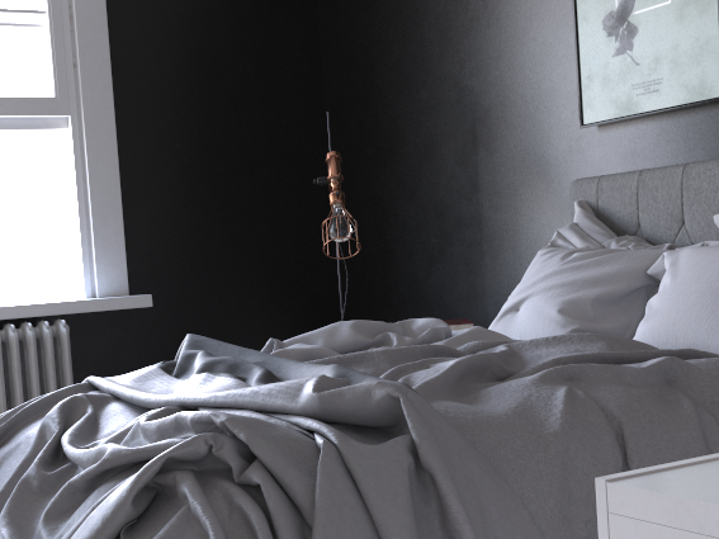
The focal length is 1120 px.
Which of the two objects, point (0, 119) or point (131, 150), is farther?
point (131, 150)

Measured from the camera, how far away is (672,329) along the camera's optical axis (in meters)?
3.50

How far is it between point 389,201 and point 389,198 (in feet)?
0.05

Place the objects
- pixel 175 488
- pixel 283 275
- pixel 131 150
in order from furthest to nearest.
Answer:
1. pixel 283 275
2. pixel 131 150
3. pixel 175 488

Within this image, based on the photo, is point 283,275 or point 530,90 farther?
point 283,275

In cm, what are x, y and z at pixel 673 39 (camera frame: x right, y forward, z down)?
(121, 445, -89)

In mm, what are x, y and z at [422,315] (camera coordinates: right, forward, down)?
(345, 6165, 251)

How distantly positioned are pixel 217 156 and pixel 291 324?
109 cm

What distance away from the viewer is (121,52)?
6.30m

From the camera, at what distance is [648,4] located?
455 cm

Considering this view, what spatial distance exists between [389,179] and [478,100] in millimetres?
916

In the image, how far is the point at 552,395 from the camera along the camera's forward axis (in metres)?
2.73

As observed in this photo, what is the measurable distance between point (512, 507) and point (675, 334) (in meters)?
1.37

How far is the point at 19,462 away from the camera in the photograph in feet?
9.49

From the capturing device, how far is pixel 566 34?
16.6 feet

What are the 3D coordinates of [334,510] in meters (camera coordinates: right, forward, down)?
(-0.05, 2.09, 0.45)

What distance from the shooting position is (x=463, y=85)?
225 inches

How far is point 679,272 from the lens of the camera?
12.0 ft

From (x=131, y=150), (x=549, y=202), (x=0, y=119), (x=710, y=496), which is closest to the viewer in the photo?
(x=710, y=496)

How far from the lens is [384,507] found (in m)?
2.11

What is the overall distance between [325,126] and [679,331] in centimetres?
382

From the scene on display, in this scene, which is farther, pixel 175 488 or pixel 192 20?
pixel 192 20

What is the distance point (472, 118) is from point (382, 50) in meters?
0.93
